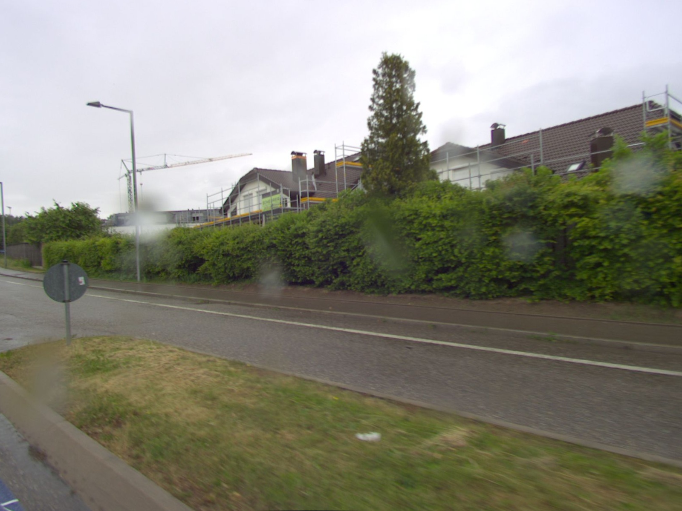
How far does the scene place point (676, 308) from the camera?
8171 millimetres

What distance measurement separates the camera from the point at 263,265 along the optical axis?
48.2ft

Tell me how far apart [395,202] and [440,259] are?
3039mm

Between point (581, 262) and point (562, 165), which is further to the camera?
point (562, 165)

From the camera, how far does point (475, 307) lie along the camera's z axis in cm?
1012

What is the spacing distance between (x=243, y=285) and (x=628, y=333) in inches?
455

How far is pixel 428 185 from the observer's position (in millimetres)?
12738

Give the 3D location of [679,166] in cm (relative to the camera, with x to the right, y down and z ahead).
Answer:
(654, -167, 872)

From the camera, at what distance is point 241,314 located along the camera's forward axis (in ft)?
36.6

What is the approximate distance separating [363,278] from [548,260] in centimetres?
467

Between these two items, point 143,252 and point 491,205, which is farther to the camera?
point 143,252

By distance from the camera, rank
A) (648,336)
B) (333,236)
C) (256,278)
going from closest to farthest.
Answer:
(648,336) → (333,236) → (256,278)

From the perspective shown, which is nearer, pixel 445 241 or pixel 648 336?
pixel 648 336

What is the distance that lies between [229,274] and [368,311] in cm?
648

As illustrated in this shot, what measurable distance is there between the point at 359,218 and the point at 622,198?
20.9ft

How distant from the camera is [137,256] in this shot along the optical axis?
773 inches

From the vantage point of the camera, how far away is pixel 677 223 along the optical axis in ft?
26.9

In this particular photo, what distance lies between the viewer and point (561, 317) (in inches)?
350

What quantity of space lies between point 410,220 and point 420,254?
3.08 ft

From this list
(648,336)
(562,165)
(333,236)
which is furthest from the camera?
(562,165)

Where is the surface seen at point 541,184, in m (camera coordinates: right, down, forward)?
(5.03, -1.75, 11.12)

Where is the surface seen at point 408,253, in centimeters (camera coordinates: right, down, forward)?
(179, -6, 1154)

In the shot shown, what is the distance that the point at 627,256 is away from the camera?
8.65 metres
